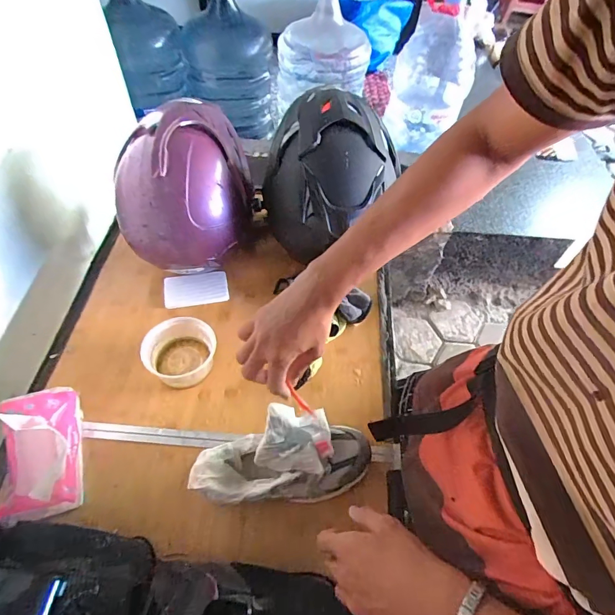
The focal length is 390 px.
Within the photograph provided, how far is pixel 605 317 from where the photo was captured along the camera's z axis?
0.729 feet

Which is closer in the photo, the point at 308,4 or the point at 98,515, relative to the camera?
the point at 98,515

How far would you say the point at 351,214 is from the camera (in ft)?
2.06

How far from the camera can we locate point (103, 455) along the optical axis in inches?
23.06

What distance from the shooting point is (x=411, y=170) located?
1.418 feet

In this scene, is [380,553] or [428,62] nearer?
[380,553]

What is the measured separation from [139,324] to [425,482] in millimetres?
562

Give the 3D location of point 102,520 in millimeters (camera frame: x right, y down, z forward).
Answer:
(-281, 292, 538)

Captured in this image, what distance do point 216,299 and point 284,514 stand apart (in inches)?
15.93

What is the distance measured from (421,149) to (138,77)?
968 mm

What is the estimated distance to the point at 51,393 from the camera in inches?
22.94

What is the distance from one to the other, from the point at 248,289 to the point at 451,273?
42.54 inches

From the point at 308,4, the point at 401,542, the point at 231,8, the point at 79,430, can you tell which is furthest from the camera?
the point at 308,4

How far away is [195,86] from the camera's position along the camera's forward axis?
4.048 feet

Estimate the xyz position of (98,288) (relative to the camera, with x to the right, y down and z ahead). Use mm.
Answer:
(-405, -37, 764)

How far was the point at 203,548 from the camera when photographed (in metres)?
0.52

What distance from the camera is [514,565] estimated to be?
12.38 inches

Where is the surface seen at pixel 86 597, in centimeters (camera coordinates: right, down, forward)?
(-25.3, 33.2, 45.0)

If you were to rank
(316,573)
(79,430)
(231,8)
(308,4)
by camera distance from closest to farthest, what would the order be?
(316,573)
(79,430)
(231,8)
(308,4)

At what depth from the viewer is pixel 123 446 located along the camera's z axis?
23.45 inches

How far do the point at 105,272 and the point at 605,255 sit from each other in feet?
2.64

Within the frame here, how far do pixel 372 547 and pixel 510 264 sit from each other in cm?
146.7

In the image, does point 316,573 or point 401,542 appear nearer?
point 401,542
